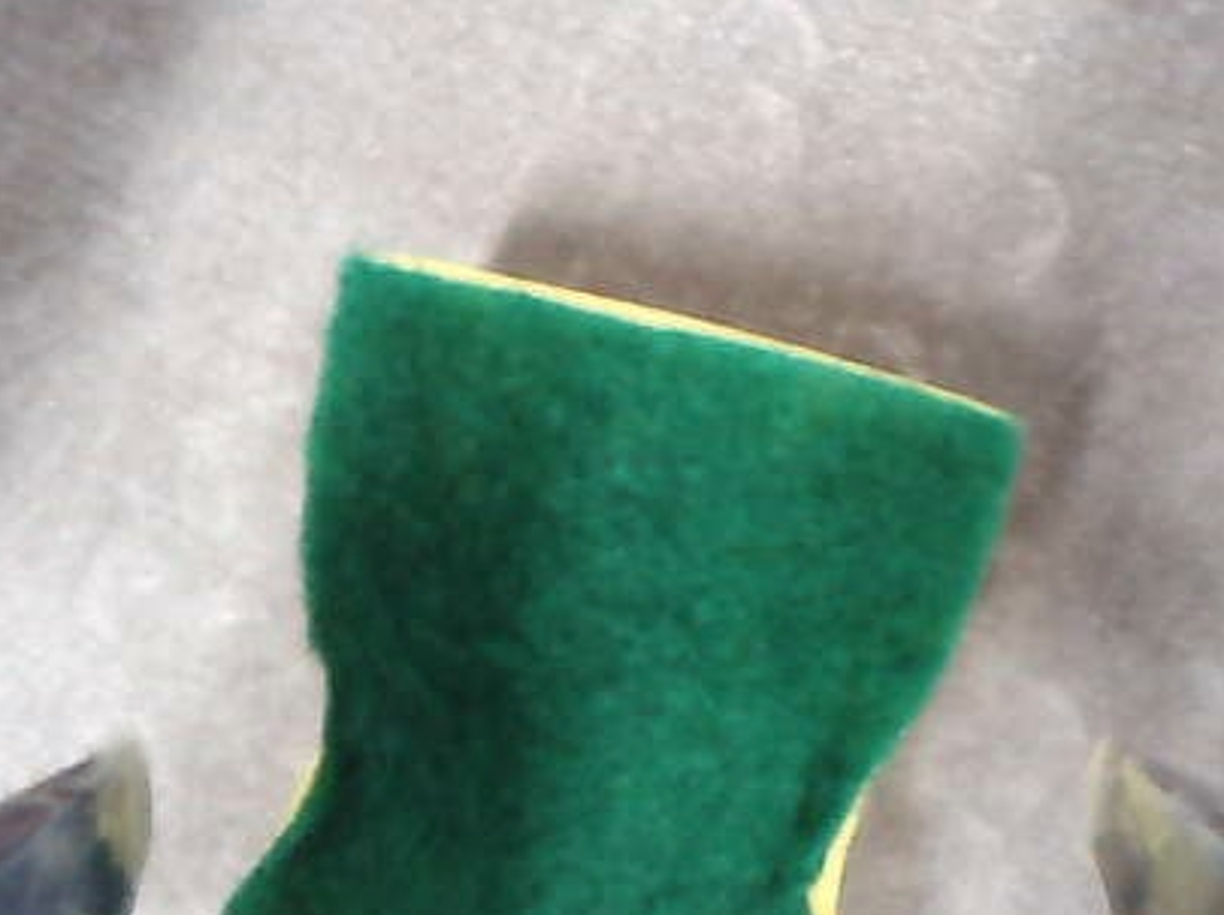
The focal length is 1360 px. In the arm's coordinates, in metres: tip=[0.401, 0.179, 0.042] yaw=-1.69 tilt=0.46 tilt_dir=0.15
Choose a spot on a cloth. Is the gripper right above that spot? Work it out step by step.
Cloth: at (578, 798)
Going straight down, the gripper lands at: (627, 781)
Offset right in the image ≈ -0.004 m
Offset up in the image ≈ -0.001 m
Image right, in the arm's axes = (cos(yaw), sin(yaw)) = (cos(-1.69), sin(-1.69)) = (-0.119, -0.993)
Image up, in the arm's axes = (-sin(yaw), cos(yaw)) = (0.993, -0.119)
Move = offset right * image right + offset up * image up = -0.004 * (-0.119, -0.993) + (-0.001) * (0.993, -0.119) = (-0.001, 0.004) m
New position = tip + move = (0.401, 0.179) + (-0.001, 0.004) = (0.400, 0.183) m
Length of the move = sqrt((-0.001)^2 + 0.004^2) = 0.004 m
Lined up (within 0.02 m)? 0.004 < 0.02, so yes
